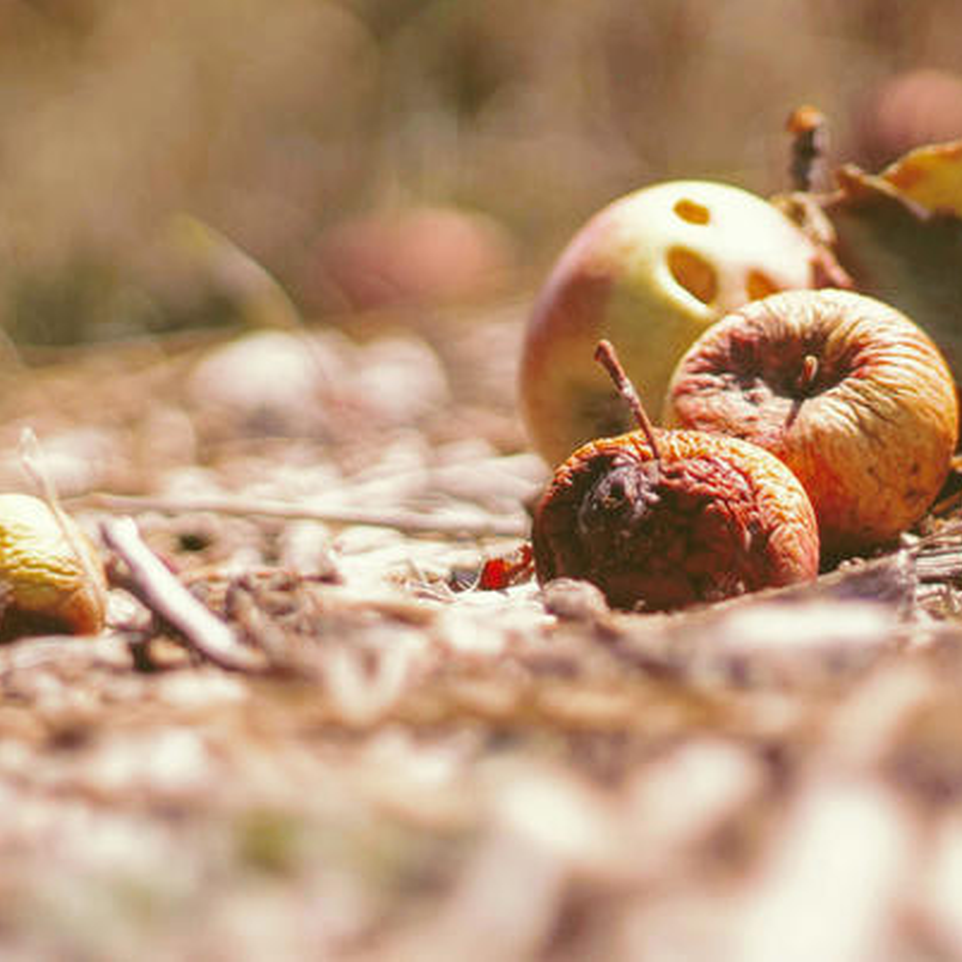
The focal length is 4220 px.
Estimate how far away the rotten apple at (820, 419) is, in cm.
78.2
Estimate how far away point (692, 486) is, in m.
0.73
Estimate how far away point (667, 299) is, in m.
0.83
